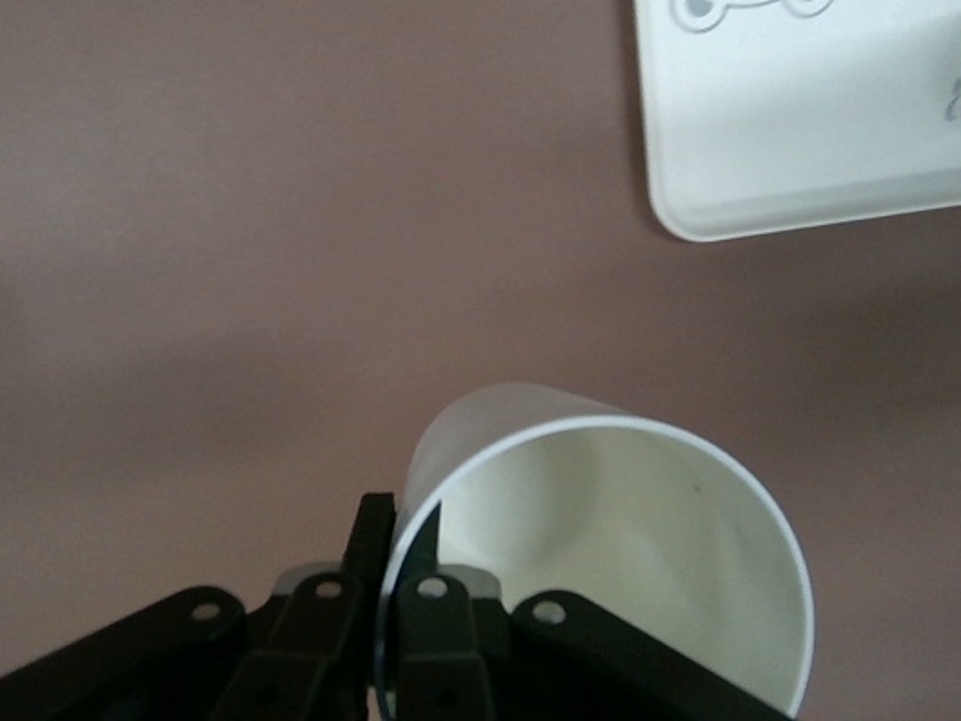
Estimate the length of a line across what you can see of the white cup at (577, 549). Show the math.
Real size ≈ 7.7 cm
Endpoints: (392, 550), (797, 548)
Apparent size = √((797 − 392)² + (550 − 548)²) = 405 px
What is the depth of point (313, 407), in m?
0.435
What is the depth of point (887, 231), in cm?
41.9
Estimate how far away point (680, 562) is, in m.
0.177
